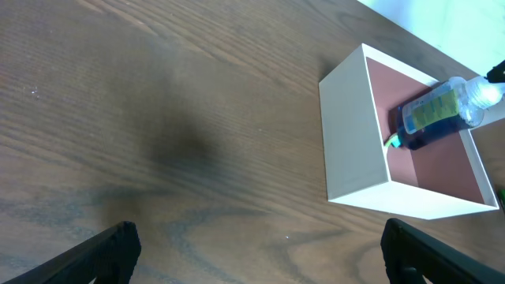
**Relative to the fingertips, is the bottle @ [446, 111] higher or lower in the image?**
higher

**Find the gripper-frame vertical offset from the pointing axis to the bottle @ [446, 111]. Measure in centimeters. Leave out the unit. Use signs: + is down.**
+4.5

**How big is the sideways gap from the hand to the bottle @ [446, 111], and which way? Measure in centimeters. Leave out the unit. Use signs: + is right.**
+26.6

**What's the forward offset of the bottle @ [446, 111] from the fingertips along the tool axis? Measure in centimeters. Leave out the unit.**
26.5

